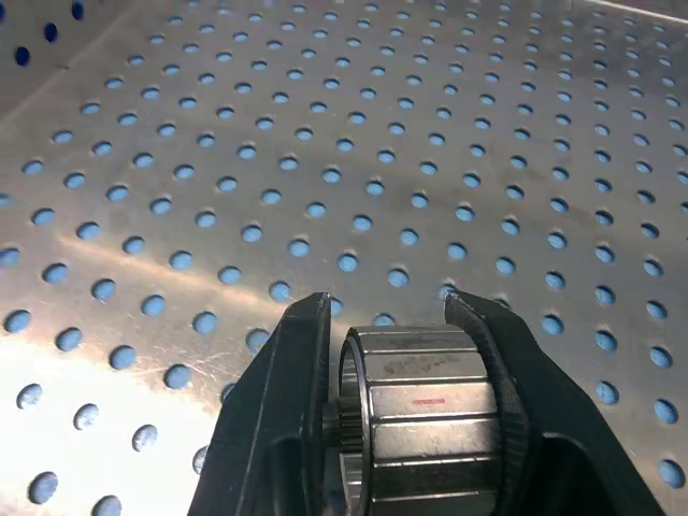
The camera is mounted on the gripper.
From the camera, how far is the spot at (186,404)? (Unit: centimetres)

11.0 centimetres

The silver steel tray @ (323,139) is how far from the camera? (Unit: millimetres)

164 millimetres

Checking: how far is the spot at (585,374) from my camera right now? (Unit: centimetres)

12.3 centimetres

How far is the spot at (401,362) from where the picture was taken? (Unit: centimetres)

7.7 centimetres

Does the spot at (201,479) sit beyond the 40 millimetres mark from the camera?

Yep

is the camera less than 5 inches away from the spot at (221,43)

Nope

